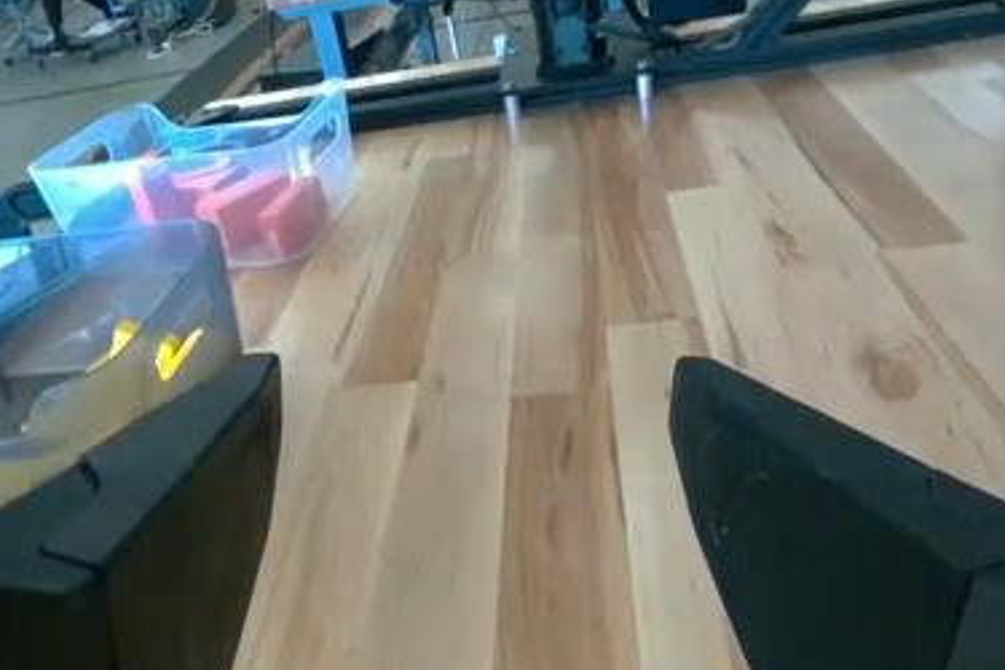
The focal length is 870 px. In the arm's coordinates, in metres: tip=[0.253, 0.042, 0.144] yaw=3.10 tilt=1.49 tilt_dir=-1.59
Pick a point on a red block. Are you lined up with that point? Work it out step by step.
Red block: at (290, 218)
Where the gripper would land if lowered vertically: below the image
Offset right in the image: about -0.120 m
Offset up in the image: about 0.413 m
Image right, in the arm's axes = (cos(yaw), sin(yaw)) = (cos(3.10), sin(3.10)) = (-0.999, 0.042)
Image up, in the arm's axes = (-sin(yaw), cos(yaw)) = (-0.042, -0.999)
Move = offset right * image right + offset up * image up = -0.120 * (-0.999, 0.042) + 0.413 * (-0.042, -0.999) = (0.103, -0.418) m
Target = tip + move = (0.253, 0.042) + (0.103, -0.418) = (0.356, -0.376) m
Distance to move = sqrt(0.103^2 + (-0.418)^2) = 0.431 m
Lined up (within 0.02 m)? 0.431 >= 0.02, so no
